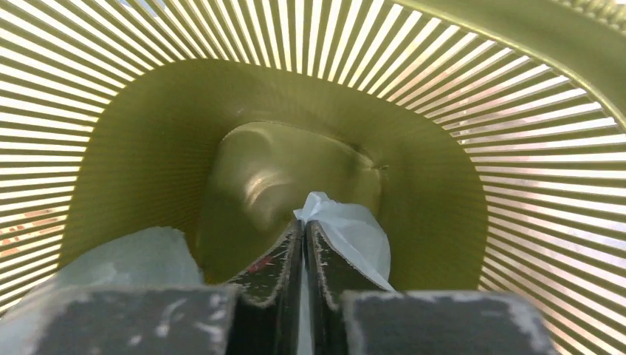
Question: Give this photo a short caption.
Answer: Gripper reaching inside a green slatted basket

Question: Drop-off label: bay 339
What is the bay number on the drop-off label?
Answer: 339

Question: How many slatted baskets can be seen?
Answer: One

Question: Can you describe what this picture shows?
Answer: A gripper with dark fingers reaches into an olive-green slatted plastic basket, with pale, thin, crumpled material between its fingertips and more at the lower left.

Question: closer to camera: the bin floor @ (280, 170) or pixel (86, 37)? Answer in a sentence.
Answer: The closer one is pixel (86, 37).

